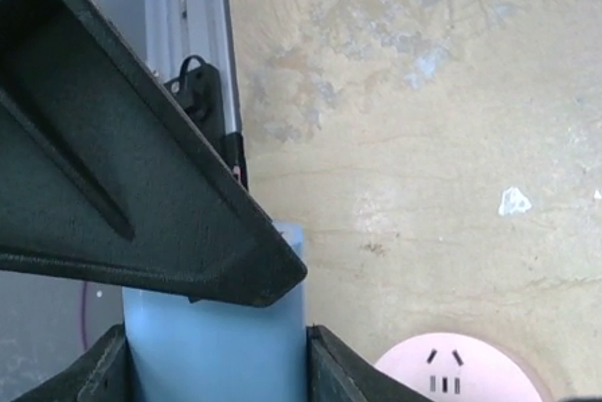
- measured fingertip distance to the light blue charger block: 0.027m
